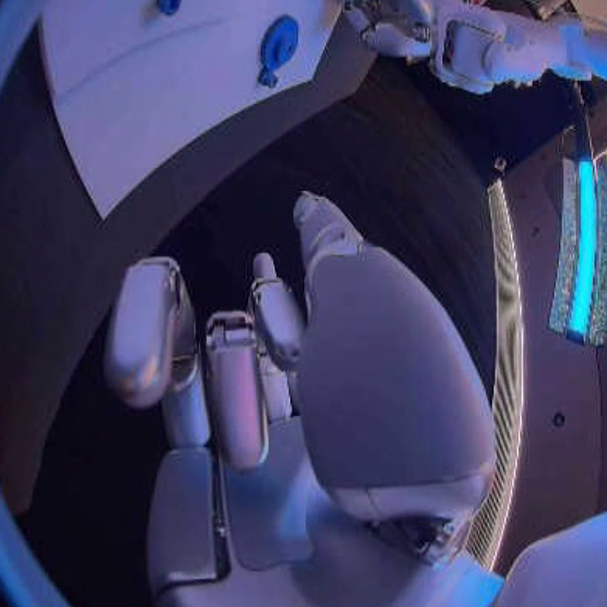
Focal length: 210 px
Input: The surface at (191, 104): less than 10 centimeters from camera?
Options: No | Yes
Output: No
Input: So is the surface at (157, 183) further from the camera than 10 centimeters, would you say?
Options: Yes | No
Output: Yes
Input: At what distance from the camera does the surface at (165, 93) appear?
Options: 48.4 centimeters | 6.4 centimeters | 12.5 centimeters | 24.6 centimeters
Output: 12.5 centimeters
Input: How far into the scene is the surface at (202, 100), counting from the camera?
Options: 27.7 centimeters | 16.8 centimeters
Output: 16.8 centimeters
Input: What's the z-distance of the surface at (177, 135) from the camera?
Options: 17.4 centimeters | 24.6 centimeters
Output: 17.4 centimeters
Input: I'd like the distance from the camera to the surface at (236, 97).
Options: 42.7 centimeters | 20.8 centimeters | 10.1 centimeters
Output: 20.8 centimeters
